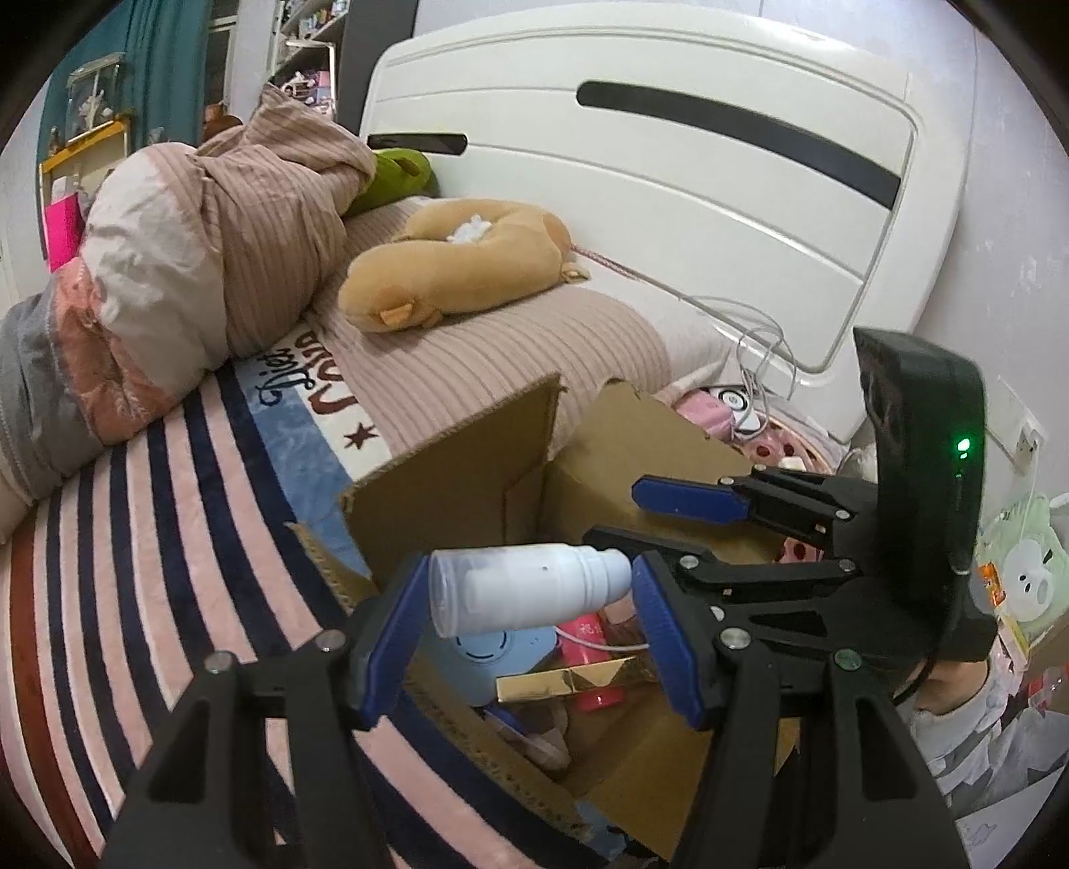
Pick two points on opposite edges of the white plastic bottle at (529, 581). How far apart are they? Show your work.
Real span ~ 2.4 cm
Edge pixels: (527, 545), (532, 627)
Span in the image = sqrt((532 - 527)**2 + (627 - 545)**2) = 82 px
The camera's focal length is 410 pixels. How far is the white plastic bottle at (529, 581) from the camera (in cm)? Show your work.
Distance from the camera = focal length * real span / span in the image = 410 * 2.4 / 82 = 12.0 cm
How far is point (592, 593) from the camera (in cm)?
11.7
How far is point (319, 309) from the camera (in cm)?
54.3
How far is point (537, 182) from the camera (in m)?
0.638
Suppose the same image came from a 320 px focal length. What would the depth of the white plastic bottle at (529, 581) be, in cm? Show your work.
Distance from the camera = focal length * real span / span in the image = 320 * 2.4 / 82 = 9.4 cm
